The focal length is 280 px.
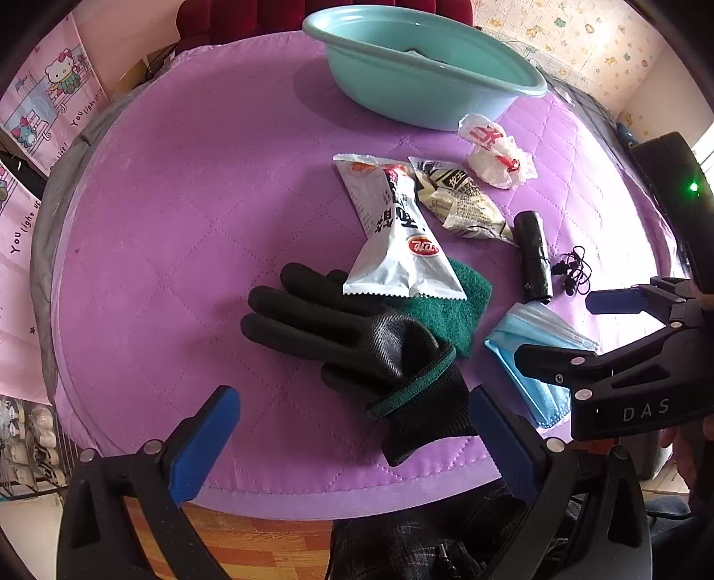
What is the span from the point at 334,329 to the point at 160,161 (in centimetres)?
25.2

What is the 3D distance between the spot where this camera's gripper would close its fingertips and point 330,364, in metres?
0.020

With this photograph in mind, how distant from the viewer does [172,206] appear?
0.188 metres

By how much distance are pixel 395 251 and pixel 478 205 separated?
91 millimetres

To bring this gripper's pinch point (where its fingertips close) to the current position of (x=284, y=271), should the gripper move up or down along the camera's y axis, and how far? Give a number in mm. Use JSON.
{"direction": "up", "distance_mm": 58}

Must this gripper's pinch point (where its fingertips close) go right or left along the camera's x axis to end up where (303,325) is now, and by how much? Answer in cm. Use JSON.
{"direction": "left", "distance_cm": 2.7}

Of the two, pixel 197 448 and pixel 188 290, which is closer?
pixel 197 448

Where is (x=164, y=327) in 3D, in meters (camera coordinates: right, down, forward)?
(-0.134, 0.013, 0.163)

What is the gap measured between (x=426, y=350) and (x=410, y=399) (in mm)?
30

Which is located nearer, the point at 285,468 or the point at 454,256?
the point at 285,468

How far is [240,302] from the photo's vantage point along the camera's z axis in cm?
17.4

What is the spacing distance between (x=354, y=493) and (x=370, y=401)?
0.234 ft

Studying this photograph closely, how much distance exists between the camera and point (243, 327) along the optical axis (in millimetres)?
147

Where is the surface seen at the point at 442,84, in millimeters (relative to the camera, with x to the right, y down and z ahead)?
(73, -181, 158)

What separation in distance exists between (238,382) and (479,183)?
260mm

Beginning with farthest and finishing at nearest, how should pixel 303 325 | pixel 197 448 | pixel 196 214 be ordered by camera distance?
pixel 196 214 > pixel 303 325 > pixel 197 448

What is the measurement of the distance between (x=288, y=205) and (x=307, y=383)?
13.1 cm

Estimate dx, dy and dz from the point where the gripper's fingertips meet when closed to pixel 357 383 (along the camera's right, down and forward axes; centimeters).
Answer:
(0.3, 0.4, 0.8)

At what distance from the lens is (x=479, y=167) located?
204 millimetres

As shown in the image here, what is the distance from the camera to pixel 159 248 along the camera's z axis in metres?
0.177

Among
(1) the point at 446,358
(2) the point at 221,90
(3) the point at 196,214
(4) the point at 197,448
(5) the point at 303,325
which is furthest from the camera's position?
(2) the point at 221,90

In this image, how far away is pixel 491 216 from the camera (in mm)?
180

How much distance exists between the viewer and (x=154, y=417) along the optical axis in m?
0.145

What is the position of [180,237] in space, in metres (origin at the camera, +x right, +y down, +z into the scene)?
(-0.135, -0.056, 0.182)

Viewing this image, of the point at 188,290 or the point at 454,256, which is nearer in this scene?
the point at 188,290

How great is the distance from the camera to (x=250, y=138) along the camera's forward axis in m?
0.214

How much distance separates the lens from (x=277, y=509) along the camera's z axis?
139mm
